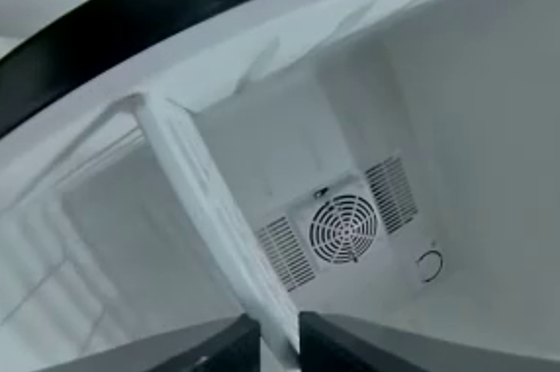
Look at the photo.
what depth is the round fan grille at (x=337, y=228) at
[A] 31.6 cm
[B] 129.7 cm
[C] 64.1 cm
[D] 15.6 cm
A
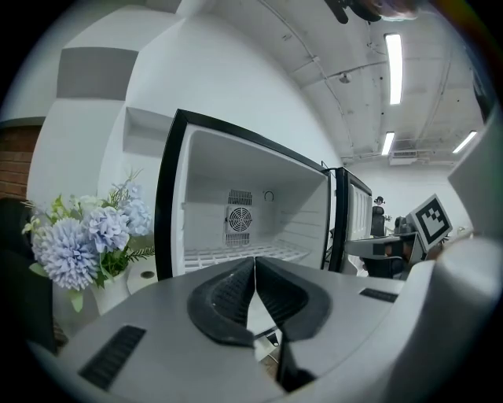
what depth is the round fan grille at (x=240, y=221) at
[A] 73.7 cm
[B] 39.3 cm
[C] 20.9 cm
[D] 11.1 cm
B
